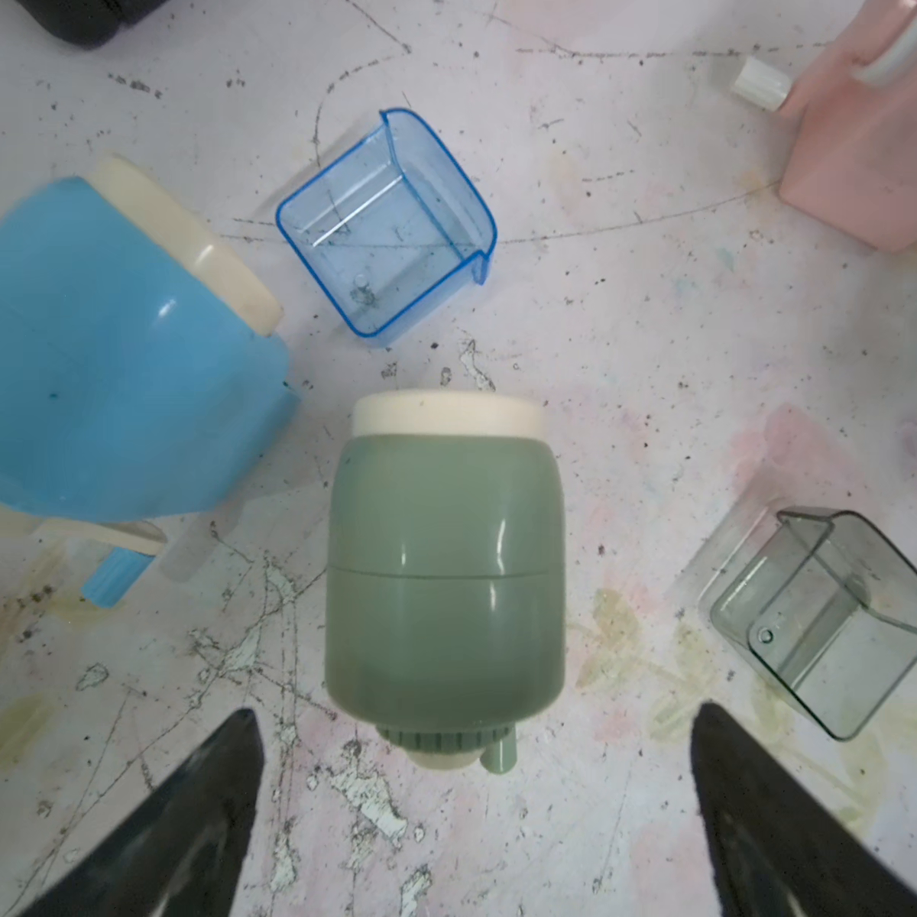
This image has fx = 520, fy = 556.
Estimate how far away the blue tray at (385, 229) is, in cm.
19.3
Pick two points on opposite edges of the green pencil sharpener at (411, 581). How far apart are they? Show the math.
Actual size ≈ 5.2 cm
Edges: (326, 581), (565, 581)
Size in the image = 565 − 326 = 239 px
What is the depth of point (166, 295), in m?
0.11
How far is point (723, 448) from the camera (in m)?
0.20
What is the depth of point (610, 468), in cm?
19.4
